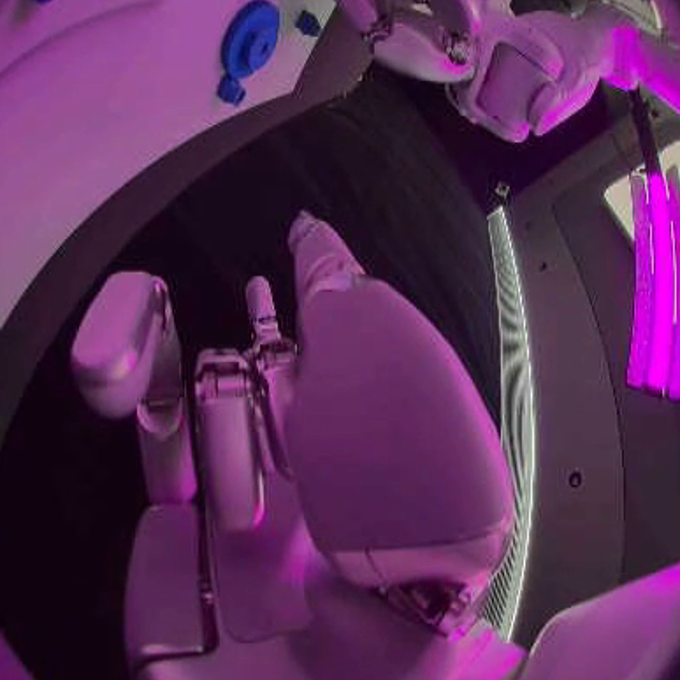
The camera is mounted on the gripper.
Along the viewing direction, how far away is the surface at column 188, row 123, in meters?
I'd estimate 0.15 m.
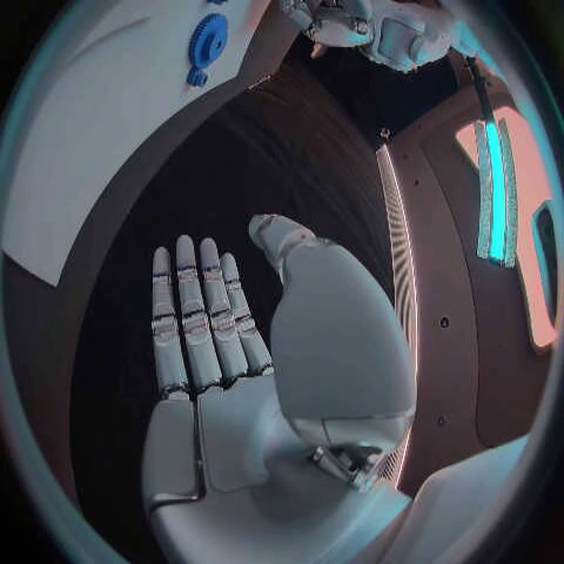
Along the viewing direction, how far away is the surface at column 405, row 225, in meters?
I'd estimate 1.49 m.
